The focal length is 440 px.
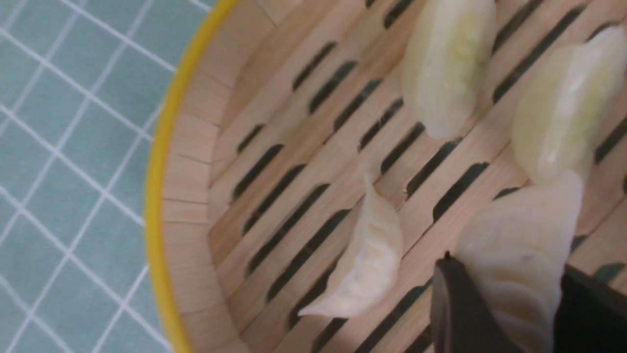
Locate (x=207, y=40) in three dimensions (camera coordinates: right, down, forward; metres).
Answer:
(-0.052, -0.066, 0.202)

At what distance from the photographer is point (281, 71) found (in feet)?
0.73

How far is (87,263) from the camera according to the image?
0.911 feet

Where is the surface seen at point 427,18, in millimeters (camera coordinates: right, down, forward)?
(46, -73, 196)

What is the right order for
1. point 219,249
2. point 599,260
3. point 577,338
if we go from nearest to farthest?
point 577,338
point 599,260
point 219,249

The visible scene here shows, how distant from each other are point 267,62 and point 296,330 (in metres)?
0.13

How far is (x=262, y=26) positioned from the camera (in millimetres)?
217

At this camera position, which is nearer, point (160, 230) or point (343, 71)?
point (160, 230)

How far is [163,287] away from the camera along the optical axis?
190 mm

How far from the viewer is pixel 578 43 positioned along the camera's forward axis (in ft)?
0.65

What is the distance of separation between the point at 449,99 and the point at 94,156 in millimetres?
230

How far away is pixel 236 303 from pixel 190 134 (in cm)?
8.4

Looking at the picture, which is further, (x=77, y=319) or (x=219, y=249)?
(x=77, y=319)

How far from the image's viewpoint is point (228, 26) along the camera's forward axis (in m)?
0.20

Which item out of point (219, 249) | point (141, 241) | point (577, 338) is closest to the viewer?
point (577, 338)

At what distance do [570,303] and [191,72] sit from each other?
173 millimetres

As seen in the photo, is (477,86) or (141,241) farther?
(141,241)

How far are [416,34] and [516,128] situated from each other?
0.199 feet

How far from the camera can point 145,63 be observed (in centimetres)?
30.0

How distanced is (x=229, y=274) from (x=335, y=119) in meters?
0.09

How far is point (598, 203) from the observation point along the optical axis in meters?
0.18

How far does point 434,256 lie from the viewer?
194 mm

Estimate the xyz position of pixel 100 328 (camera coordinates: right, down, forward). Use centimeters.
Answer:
(-13.2, 8.5, 26.5)
